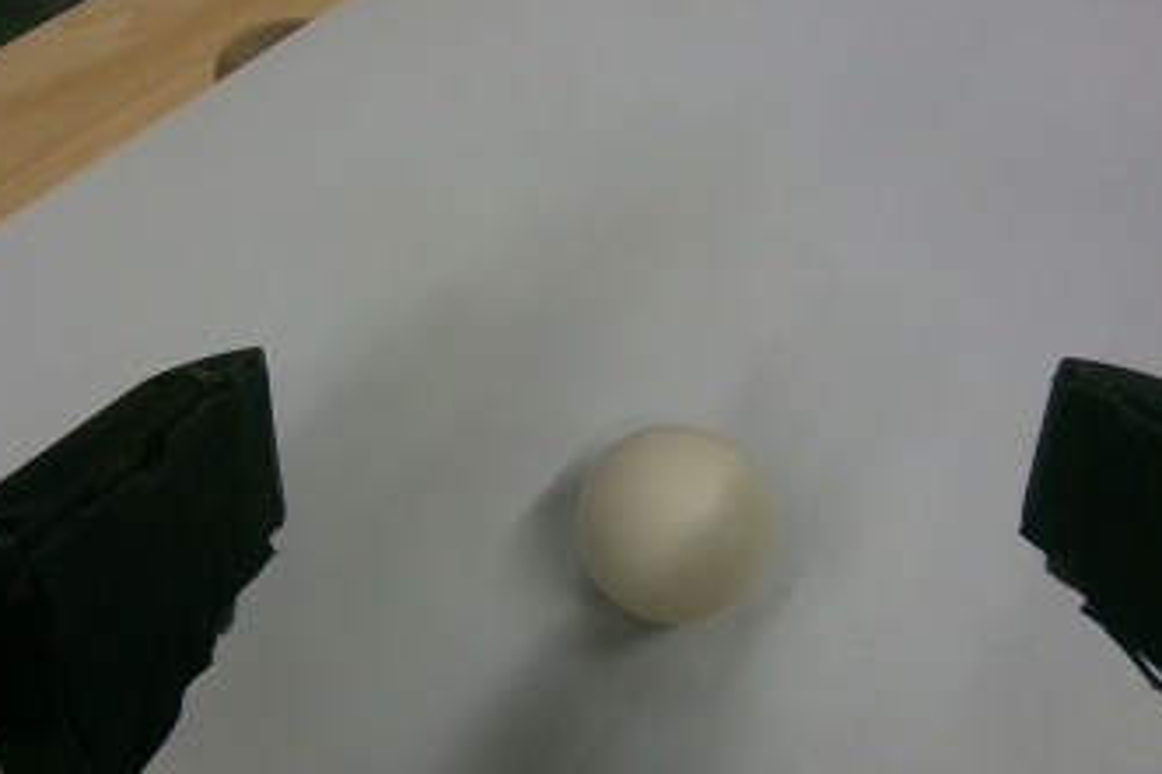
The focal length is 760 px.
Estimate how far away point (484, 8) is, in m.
0.267
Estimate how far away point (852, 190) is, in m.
0.232
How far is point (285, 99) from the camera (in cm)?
24.2
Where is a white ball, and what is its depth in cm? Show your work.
Location: (677, 502)
Edges: (579, 525), (771, 525)
Apparent size = 771 - 579 = 192 px
Actual size ~ 3.8 cm
Depth = focal length * actual size / apparent size = 760 * 3.8 / 192 = 15.0 cm
